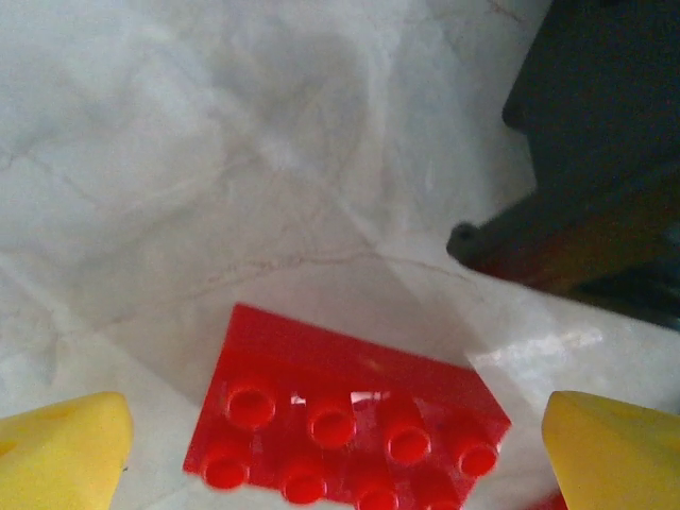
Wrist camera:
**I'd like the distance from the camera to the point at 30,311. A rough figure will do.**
0.09 m

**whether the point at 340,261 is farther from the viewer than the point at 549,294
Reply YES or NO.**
YES

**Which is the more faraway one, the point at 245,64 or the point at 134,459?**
the point at 134,459

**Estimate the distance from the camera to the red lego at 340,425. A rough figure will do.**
0.08 m

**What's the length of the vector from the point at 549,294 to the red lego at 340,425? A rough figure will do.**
0.05 m

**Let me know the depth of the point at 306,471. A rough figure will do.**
0.08 m

